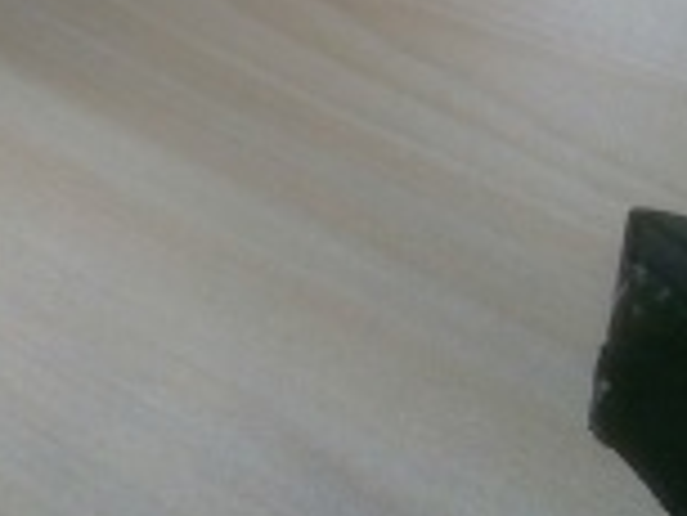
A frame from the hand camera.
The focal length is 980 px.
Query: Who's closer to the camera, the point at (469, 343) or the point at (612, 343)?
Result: The point at (612, 343)
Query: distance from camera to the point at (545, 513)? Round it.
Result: Approx. 6 inches
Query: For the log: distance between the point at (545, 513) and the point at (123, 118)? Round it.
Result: Approx. 4 inches
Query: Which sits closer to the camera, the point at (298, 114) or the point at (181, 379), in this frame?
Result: The point at (181, 379)
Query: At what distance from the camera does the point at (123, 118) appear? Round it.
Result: Approx. 7 inches
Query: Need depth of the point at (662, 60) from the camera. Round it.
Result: Approx. 8 inches
